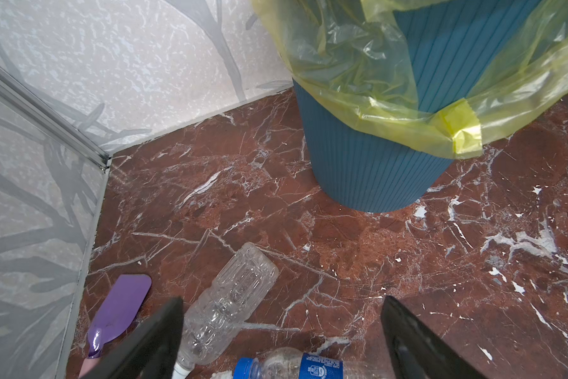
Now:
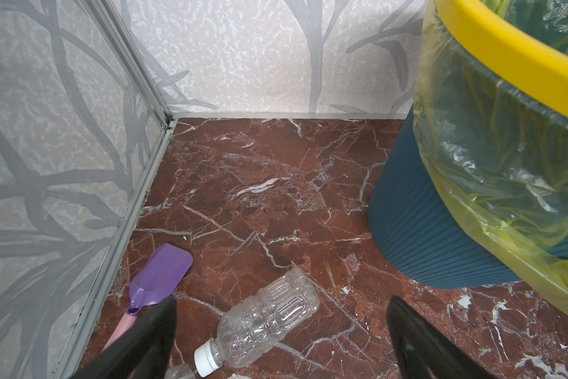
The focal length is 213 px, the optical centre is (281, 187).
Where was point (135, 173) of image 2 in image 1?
[83, 223]
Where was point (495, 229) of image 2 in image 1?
[369, 109]
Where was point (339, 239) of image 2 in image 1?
[290, 203]
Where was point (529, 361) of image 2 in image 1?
[492, 241]
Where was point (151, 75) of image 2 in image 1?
[68, 121]
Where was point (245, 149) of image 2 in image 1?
[184, 157]
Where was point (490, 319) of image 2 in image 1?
[447, 218]
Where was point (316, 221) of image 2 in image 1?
[266, 195]
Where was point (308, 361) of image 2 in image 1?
[285, 330]
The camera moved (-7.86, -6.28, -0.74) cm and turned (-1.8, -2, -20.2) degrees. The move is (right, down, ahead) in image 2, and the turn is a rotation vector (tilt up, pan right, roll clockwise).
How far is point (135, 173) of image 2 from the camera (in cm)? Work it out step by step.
Same point in image 1: (83, 223)
Lens distortion: small
Without the rotation = (83, 223) rotated by (1.8, 2, 20.2) degrees = (97, 148)
Parallax in x = 97 − 135 = -38 px
Pixels from centre = 97 − 281 = -184 px
Depth = (focal length × move right − pixels from centre × move ahead) ÷ parallax = (213 × (-7.86) − (-184) × (-0.74)) ÷ (-38) = (-1674.18 − 136.16) ÷ (-38) = -1810.34 ÷ (-38) = 47.6 cm
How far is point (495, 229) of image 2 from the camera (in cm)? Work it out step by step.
Same point in image 1: (369, 109)
Lens distortion: small
Without the rotation = (369, 109) rotated by (1.8, 2, 20.2) degrees = (402, 138)
Parallax in x = 402 − 495 = -93 px
Pixels from centre = 402 − 281 = 121 px
Depth = (focal length × move right − pixels from centre × move ahead) ÷ parallax = (213 × (-7.86) − 121 × (-0.74)) ÷ (-93) = (-1674.18 − (-89.54)) ÷ (-93) = -1584.64 ÷ (-93) = 17.0 cm
